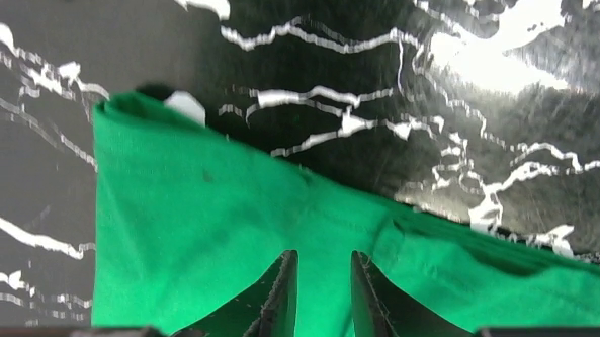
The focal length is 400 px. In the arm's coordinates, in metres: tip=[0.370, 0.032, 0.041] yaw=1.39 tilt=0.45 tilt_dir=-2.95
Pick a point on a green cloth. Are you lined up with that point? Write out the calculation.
Green cloth: at (198, 211)
Going straight down, the gripper lands at: (336, 223)
Error right in the picture ~ -0.059 m
Error up in the picture ~ 0.007 m
Picture right, in the arm's axes = (cos(yaw), sin(yaw)) = (cos(1.39), sin(1.39)) = (0.180, 0.984)
Picture up, in the arm's axes = (-sin(yaw), cos(yaw)) = (-0.984, 0.180)
Move = error right * picture right + error up * picture up = -0.059 * (0.180, 0.984) + 0.007 * (-0.984, 0.180) = (-0.018, -0.057) m
Target = tip + move = (0.370, 0.032) + (-0.018, -0.057) = (0.352, -0.025) m
Length of the move = sqrt((-0.018)**2 + (-0.057)**2) = 0.060 m
Lined up (within 0.02 m)? 0.060 >= 0.02, so no
